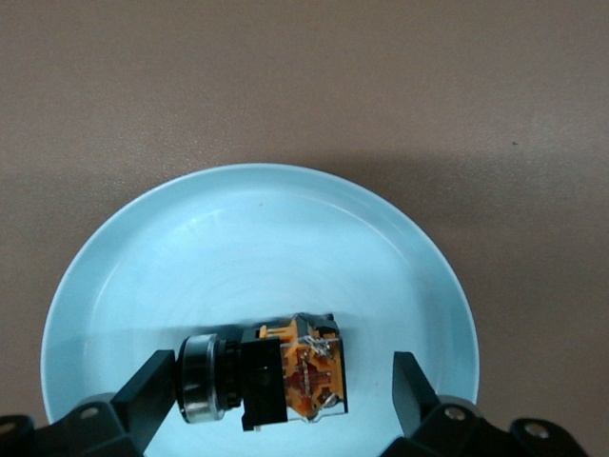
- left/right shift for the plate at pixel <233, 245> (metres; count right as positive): -0.022
